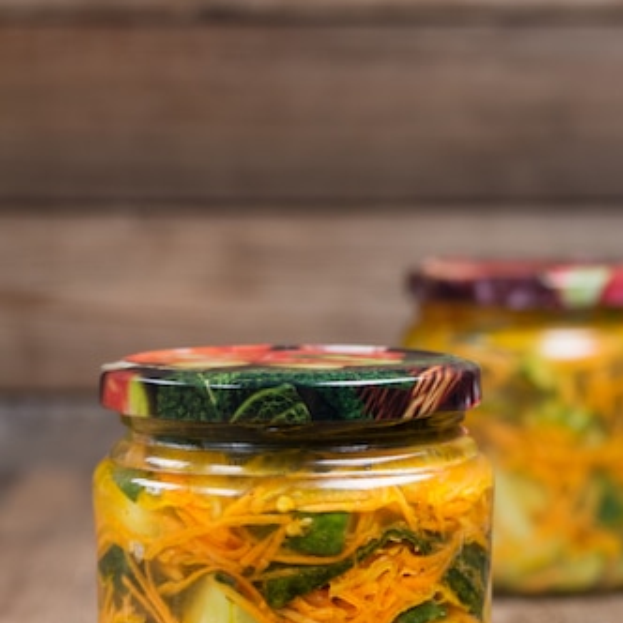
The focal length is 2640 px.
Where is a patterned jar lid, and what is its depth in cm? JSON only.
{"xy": [288, 383], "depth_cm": 57.3}
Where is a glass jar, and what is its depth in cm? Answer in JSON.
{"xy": [289, 593], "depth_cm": 57.6}
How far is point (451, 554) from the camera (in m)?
0.60
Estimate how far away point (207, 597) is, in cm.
58.1
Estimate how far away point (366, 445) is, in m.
0.59
